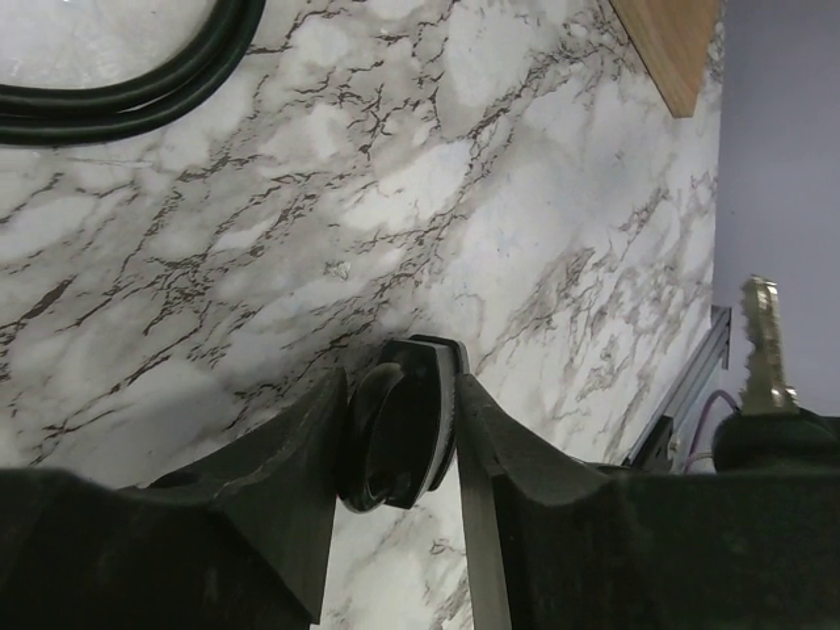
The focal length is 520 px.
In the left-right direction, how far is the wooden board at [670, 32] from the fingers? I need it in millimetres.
right: 171 mm
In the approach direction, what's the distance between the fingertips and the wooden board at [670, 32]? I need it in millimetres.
approximately 284 mm
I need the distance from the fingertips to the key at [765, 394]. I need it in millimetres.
approximately 90 mm
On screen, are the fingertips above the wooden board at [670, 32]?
no
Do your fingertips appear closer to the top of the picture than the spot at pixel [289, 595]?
yes
